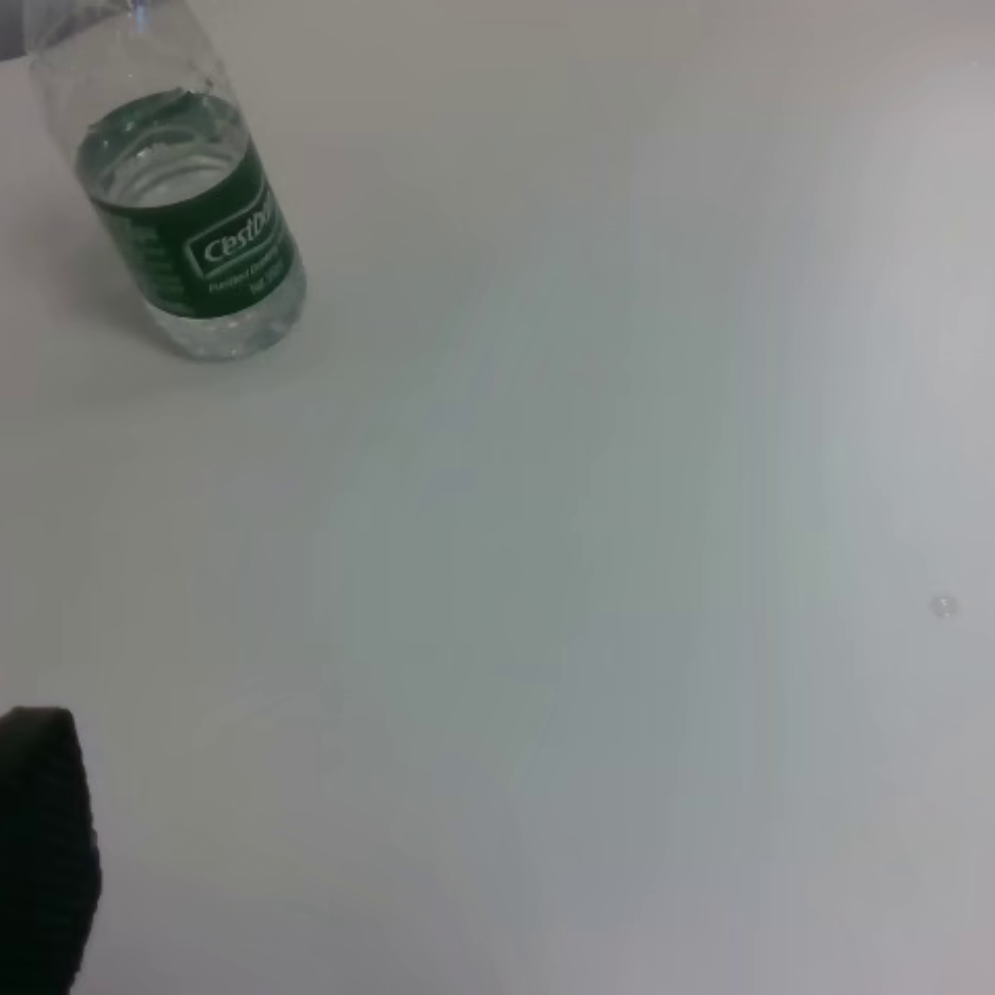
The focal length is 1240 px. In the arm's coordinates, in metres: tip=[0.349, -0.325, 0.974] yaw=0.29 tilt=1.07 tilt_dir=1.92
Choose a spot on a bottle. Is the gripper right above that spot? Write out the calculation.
Bottle: pixel (183, 220)
Where the gripper would land: below the picture
Gap right in the picture ~ -0.144 m
Gap up in the picture ~ 0.285 m
Picture right, in the arm's axes = (cos(yaw), sin(yaw)) = (cos(0.29), sin(0.29)) = (0.958, 0.286)
Picture up, in the arm's axes = (-sin(yaw), cos(yaw)) = (-0.286, 0.958)
Move = gap right * picture right + gap up * picture up = -0.144 * (0.958, 0.286) + 0.285 * (-0.286, 0.958) = (-0.219, 0.232) m
New position = tip + move = (0.349, -0.325) + (-0.219, 0.232) = (0.130, -0.093) m
Length of the move = sqrt((-0.219)**2 + 0.232**2) = 0.319 m
Lined up (within 0.02 m)? 0.319 >= 0.02, so no
